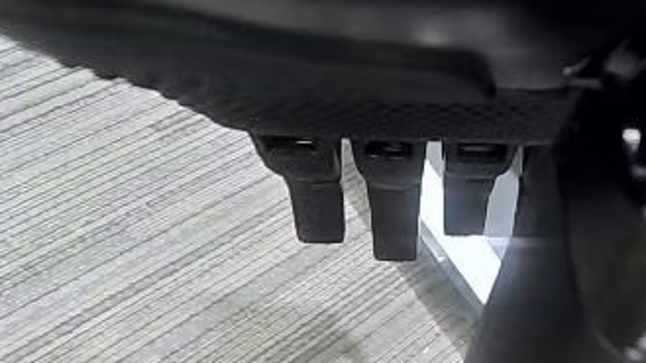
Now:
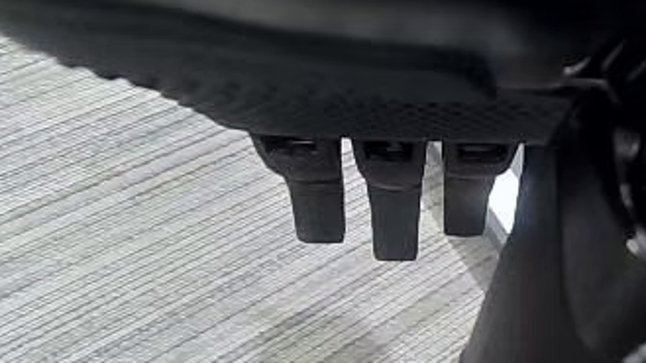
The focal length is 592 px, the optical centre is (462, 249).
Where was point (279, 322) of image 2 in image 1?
[166, 270]
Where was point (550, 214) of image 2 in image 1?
on the gripper
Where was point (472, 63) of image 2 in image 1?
on the gripper
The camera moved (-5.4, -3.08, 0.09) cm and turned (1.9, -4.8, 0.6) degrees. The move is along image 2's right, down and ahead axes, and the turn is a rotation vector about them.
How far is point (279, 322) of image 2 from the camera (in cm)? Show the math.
Same point in image 1: (166, 270)
Lens distortion: small
With the camera's turn undone = (166, 270) rotated by (-1.9, 4.8, -0.6) degrees = (226, 291)
Parallax in x = 226 − 279 = -53 px
Pixels from centre = 226 − 462 = -236 px
Depth = (focal length × move right − pixels from centre × move ahead) / parallax = (592 × (-5.4) − (-236) × 0.09) / (-53) = (-3196.8 − (-21.24)) / (-53) = -3175.56 / (-53) = 59.9 cm
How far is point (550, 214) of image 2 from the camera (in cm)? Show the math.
Same point in image 1: it moves with the camera, so can't triangulate
Depth by eye ≈ 7.4 cm
